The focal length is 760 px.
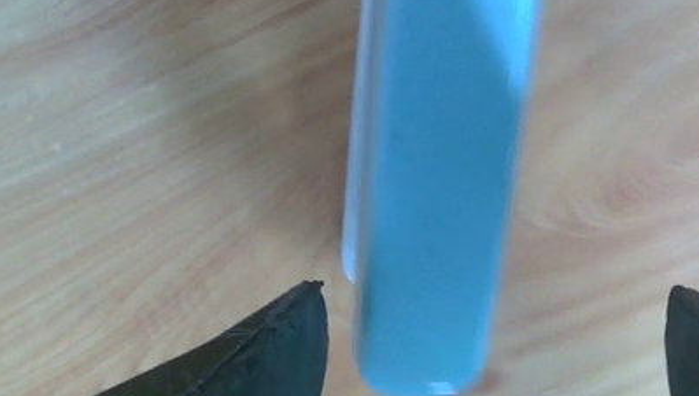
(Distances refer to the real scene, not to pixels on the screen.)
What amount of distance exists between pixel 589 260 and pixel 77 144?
13.4 cm

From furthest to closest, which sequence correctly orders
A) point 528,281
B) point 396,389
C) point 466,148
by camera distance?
1. point 528,281
2. point 396,389
3. point 466,148

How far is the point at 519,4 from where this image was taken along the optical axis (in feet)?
0.415

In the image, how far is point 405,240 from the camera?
145 millimetres

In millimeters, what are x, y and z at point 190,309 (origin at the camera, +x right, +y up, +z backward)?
(-41, -30, -212)

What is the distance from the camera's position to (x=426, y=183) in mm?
140

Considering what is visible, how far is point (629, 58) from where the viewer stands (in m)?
0.176

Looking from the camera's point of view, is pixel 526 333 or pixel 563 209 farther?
pixel 526 333

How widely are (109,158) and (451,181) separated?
8.6cm

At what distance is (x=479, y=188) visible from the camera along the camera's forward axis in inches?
5.57

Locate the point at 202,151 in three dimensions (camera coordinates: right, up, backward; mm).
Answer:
(-33, 11, -186)

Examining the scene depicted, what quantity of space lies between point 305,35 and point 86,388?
0.396ft

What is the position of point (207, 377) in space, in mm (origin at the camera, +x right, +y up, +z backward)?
(-17, -22, -98)

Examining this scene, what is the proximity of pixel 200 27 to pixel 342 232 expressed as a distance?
61mm

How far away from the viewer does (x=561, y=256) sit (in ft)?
0.686

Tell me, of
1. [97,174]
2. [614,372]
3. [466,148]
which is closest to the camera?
[466,148]

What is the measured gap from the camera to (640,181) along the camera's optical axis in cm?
19.6

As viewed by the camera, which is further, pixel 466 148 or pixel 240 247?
pixel 240 247

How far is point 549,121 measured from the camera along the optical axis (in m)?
0.184

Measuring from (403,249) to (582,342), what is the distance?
4.29 inches

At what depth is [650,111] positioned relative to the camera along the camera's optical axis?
184 mm

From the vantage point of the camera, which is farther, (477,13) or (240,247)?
(240,247)

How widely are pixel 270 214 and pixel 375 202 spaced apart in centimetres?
5.8
